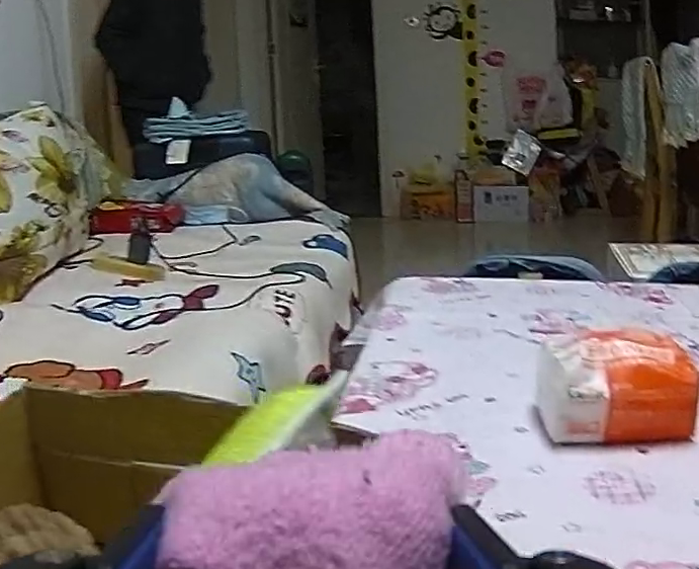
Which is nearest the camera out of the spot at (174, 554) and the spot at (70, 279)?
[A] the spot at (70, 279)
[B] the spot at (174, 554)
[B]
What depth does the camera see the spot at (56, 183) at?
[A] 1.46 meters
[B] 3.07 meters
[A]
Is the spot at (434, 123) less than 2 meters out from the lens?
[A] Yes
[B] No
[B]
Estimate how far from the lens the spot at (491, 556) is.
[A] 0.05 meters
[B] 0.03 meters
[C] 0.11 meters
[C]
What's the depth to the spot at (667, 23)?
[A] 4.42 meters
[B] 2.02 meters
[A]
